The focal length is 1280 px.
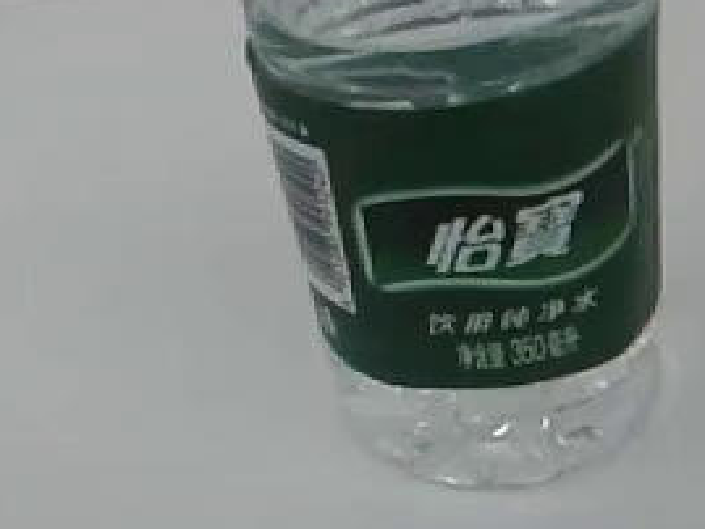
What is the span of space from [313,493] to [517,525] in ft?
0.124

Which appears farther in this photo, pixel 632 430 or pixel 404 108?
pixel 632 430

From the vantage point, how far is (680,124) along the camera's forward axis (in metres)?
0.316

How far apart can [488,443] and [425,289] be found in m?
0.034

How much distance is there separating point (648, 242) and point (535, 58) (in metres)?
0.045

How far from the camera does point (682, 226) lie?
0.926ft

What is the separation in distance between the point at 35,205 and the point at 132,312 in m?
0.059

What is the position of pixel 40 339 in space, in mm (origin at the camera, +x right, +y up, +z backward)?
(-68, -16, -280)

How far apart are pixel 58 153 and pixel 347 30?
18.4 centimetres

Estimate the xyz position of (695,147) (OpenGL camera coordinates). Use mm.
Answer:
(80, 27, -306)

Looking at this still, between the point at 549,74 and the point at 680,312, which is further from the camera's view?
the point at 680,312

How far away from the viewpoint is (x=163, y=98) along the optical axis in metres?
0.363

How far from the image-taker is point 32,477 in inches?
9.58

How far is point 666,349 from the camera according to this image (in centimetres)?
24.9

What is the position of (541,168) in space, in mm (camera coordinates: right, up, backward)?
(27, 13, -184)

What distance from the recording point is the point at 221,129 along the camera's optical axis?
34.3cm

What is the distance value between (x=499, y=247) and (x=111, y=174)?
0.545 feet

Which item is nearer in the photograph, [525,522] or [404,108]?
[404,108]

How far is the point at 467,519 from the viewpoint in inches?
8.63

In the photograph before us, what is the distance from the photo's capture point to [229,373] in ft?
0.856

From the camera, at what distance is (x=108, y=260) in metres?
0.301
